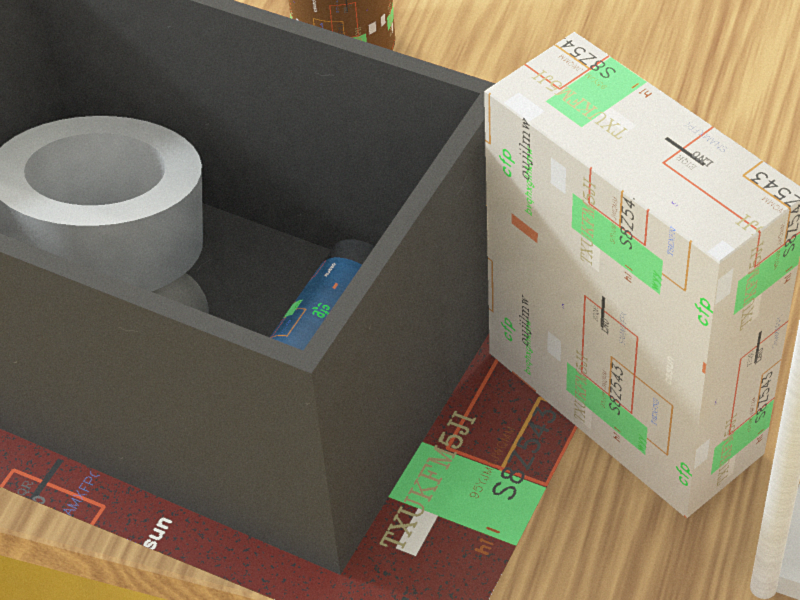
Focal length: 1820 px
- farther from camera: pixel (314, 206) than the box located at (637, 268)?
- yes
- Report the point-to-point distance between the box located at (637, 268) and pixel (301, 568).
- 24.0 centimeters
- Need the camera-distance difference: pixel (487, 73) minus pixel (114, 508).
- 20.0 centimeters
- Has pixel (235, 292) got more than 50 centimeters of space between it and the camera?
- yes
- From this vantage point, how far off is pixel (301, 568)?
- 93.9 centimeters
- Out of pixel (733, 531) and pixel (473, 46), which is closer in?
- pixel (733, 531)
